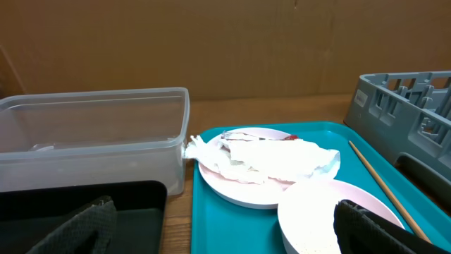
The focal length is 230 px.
Measure the gap from the fingertips to the pink plate @ x=254, y=196. I need it in mm. Number only. -> 222
